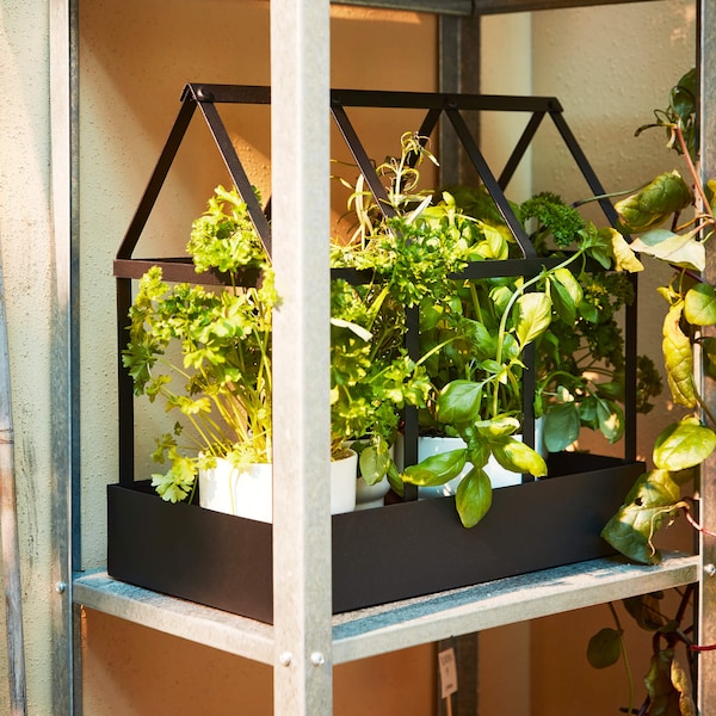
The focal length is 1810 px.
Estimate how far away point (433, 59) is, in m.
1.600
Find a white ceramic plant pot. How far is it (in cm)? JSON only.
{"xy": [260, 488], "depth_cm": 117.8}
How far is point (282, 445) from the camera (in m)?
1.094
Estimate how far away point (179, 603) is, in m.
1.208
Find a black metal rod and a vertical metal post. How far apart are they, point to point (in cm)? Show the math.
Black metal rod: pixel (440, 100), depth ≈ 135.5 cm
Vertical metal post: pixel (458, 81), depth ≈ 161.9 cm
Gap across the image ≈ 6.1 cm
Depth gap = 161.9 - 135.5 = 26.4 cm
Distance = √(gap across the image² + depth gap²) = √(6.1² + 26.4²) = 27.1 cm
